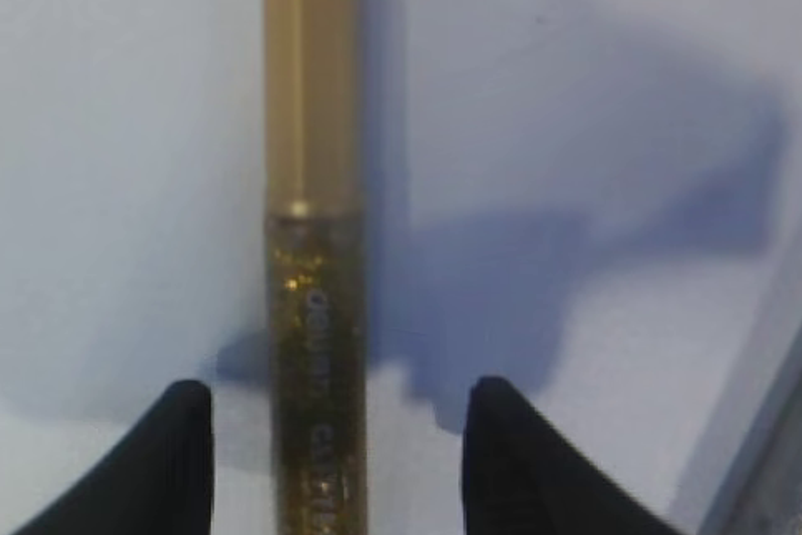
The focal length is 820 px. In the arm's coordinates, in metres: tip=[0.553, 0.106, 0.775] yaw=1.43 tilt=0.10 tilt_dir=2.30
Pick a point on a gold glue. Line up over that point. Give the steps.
Gold glue: pixel (312, 348)
Where the gripper would land: (340, 434)
Gap right in the picture ≈ -0.004 m
Gap up in the picture ≈ 0.014 m
Picture right, in the arm's axes = (cos(yaw), sin(yaw)) = (cos(1.43), sin(1.43)) = (0.140, 0.990)
Picture up, in the arm's axes = (-sin(yaw), cos(yaw)) = (-0.990, 0.140)
Move = gap right * picture right + gap up * picture up = -0.004 * (0.140, 0.990) + 0.014 * (-0.990, 0.140) = (-0.014, -0.002) m
Target = tip + move = (0.553, 0.106) + (-0.014, -0.002) = (0.539, 0.104) m
Distance to move = sqrt((-0.014)^2 + (-0.002)^2) = 0.014 m
Lined up before moving (within 0.02 m)? 0.014 < 0.02, so yes
